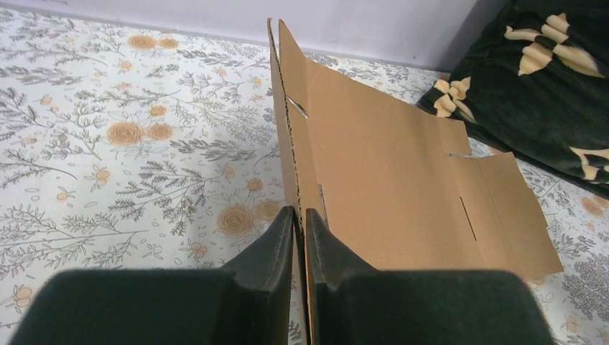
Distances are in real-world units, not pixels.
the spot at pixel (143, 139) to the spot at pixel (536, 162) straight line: 26.3 inches
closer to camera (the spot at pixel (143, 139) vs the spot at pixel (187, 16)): The spot at pixel (143, 139)
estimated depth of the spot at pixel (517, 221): 16.9 inches
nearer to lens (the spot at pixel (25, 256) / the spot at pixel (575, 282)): The spot at pixel (25, 256)
